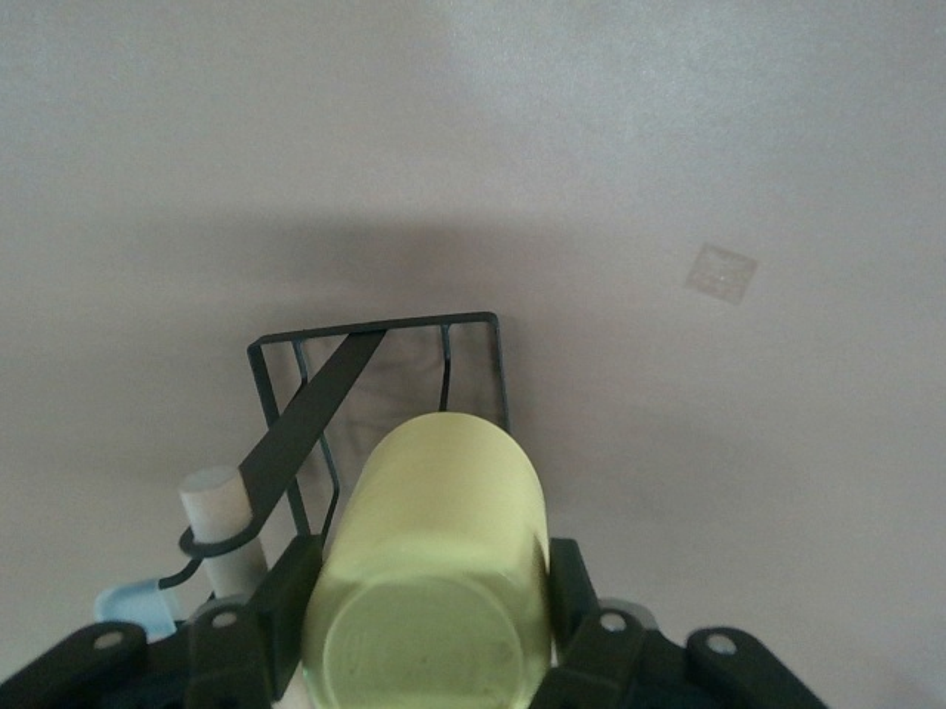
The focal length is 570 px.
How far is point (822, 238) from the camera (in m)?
0.272
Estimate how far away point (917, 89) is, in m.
0.249
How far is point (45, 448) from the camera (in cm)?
34.0
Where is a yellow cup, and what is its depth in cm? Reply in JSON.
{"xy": [429, 612], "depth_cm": 12.3}
